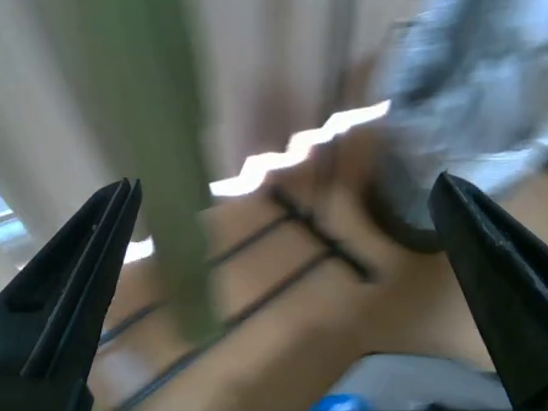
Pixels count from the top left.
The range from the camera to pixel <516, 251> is 10.0 centimeters.
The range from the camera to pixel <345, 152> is 127.0 centimeters.
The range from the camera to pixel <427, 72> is 68.5 centimeters.
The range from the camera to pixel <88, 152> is 73.4 centimeters.
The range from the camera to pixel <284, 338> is 89.6 centimeters.
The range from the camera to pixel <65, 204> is 76.5 centimeters.
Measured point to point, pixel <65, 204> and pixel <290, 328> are 54.9 centimeters apart.
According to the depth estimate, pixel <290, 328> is 90.9 centimeters from the camera.
